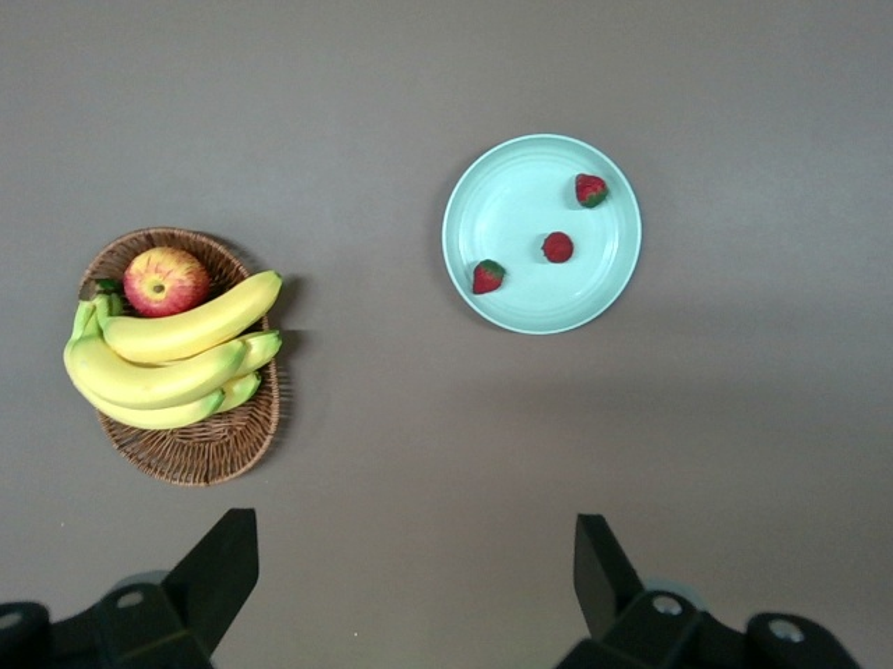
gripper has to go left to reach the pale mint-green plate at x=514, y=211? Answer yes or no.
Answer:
No.
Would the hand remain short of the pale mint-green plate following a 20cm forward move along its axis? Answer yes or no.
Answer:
Yes.
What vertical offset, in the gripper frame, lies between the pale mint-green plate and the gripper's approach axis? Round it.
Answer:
16cm up.
